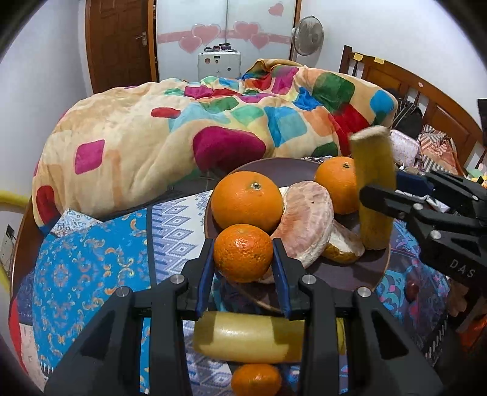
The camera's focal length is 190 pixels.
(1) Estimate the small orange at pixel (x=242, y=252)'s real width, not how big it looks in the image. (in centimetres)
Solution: 3.4 cm.
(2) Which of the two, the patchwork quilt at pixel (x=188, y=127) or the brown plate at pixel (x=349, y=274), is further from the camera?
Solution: The patchwork quilt.
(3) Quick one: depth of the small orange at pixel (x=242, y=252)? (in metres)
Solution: 0.097 m.
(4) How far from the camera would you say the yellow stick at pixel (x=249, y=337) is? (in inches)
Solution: 3.6 in.
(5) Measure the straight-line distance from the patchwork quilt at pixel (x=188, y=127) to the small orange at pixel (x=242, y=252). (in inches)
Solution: 12.3 in.
